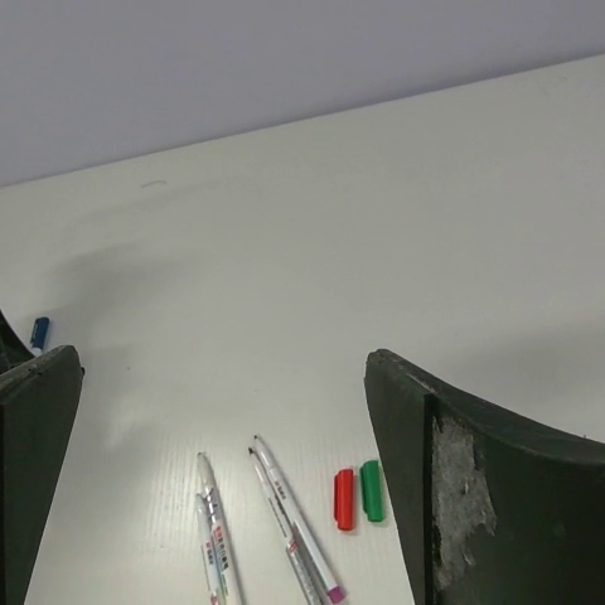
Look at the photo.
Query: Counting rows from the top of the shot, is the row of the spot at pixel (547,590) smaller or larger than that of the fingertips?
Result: larger
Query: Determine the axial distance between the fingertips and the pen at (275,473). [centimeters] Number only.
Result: 5.7
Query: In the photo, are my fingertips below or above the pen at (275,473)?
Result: above
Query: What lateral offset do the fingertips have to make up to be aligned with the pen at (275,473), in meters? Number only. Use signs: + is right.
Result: +0.029
